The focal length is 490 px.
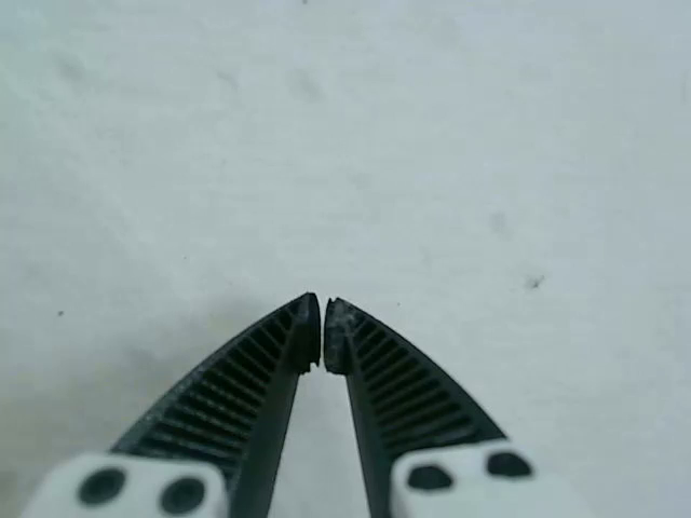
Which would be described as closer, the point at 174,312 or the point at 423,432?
the point at 423,432

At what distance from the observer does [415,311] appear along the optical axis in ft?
0.564

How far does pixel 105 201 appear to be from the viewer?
0.512 ft

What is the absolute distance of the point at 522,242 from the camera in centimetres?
18.5

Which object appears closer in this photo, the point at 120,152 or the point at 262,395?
the point at 262,395

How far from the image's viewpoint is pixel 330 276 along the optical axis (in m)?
0.166

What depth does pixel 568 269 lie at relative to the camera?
0.190m

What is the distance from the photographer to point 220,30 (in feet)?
0.548

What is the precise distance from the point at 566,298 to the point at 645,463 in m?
0.072

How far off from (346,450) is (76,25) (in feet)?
0.541

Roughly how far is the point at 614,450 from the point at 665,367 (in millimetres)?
40

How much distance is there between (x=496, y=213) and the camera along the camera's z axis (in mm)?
183

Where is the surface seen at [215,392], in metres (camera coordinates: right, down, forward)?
(-0.025, 0.028, 0.098)

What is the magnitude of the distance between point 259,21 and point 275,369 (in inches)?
4.85

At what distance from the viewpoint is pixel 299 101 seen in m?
0.169

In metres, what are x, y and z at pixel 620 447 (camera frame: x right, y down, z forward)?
(0.108, 0.075, 0.189)

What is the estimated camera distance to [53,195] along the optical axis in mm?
154

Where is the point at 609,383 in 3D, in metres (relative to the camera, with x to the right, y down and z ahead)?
(0.104, 0.051, 0.190)

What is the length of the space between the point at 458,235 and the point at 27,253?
142mm

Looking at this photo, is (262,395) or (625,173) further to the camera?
(625,173)

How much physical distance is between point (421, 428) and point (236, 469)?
1.32 inches
